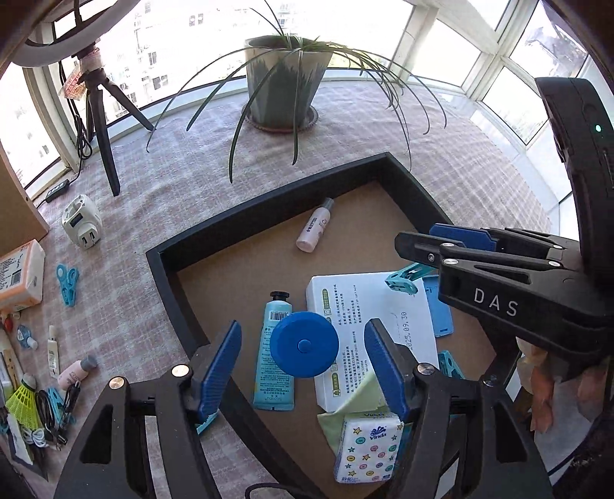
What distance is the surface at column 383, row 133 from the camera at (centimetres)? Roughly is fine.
I'd estimate 38 centimetres.
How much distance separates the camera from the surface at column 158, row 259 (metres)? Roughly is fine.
It's about 0.17 metres away.
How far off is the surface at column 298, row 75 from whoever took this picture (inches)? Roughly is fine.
Around 9 inches.
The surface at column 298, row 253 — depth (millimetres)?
Somewhere near 243 millimetres.
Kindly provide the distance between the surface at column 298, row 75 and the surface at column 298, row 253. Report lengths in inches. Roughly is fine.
Approximately 9 inches.
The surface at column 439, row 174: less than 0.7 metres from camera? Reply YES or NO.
YES.
